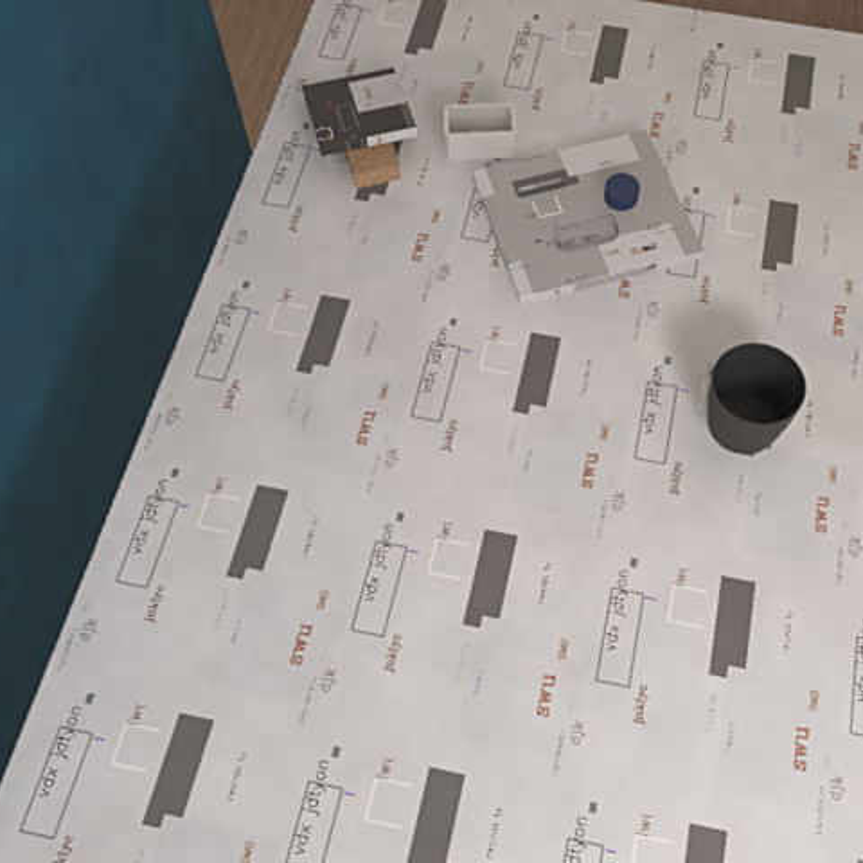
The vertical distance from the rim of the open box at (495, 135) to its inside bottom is 30 mm.
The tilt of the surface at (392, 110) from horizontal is 13°.
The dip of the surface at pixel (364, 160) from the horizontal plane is 0°.
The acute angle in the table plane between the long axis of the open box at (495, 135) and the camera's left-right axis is 1°.
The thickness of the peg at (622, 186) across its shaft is 33 mm.
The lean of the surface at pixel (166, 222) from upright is 0°.
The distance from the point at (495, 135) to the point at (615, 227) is 148 mm.
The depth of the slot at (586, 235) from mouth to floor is 8 mm.
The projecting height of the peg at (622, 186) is 16 mm.
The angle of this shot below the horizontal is 62°.
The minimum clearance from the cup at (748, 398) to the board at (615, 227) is 140 mm.
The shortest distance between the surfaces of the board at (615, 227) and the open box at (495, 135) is 15 mm.
